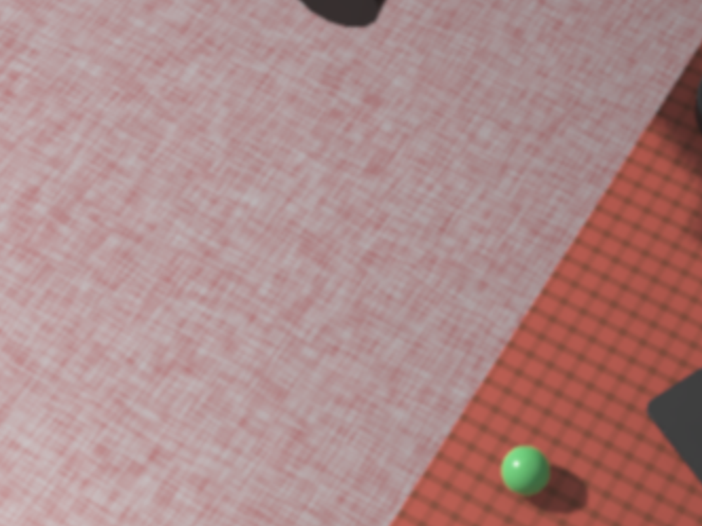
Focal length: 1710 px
Q1. Can you measure the spot at x=231, y=334 to the ball at x=525, y=470 (metres)?
A1. Around 1.22 meters, point to point.

Q2. Quick one: depth of the ball at x=525, y=470 (metres)?
A2. Looks like 1.39 meters.

Q3. In terms of distance from the camera, by what margin does the spot at x=189, y=205 exceed the spot at x=662, y=518 (metres)?
A3. Around 1.28 meters, I think.

